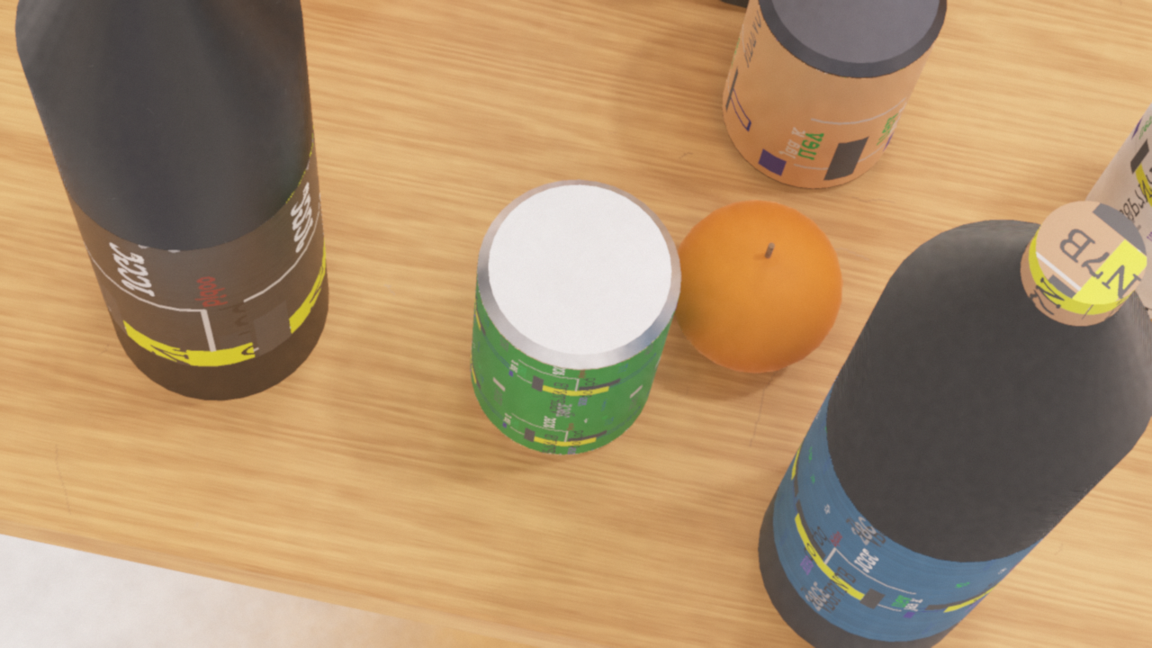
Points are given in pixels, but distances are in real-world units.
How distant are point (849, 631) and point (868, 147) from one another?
0.20 metres

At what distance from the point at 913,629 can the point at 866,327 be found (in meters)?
0.17

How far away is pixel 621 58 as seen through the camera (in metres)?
0.95

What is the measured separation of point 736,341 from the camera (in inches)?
33.76

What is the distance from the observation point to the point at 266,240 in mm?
758

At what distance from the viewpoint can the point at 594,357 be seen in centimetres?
78.4

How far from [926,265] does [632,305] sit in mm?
160

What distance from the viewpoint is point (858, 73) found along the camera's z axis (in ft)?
2.74

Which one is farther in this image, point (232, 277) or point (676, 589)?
point (676, 589)

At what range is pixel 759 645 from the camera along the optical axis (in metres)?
0.86

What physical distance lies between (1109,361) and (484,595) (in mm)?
320

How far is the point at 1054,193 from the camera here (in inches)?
37.08

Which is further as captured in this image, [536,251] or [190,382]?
[190,382]

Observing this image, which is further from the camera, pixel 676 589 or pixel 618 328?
pixel 676 589

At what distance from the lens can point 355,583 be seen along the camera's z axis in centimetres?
86.0

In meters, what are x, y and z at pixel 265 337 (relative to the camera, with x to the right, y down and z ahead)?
(-0.118, 0.005, 0.835)

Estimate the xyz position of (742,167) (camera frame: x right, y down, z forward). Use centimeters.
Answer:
(7.0, -6.6, 93.6)
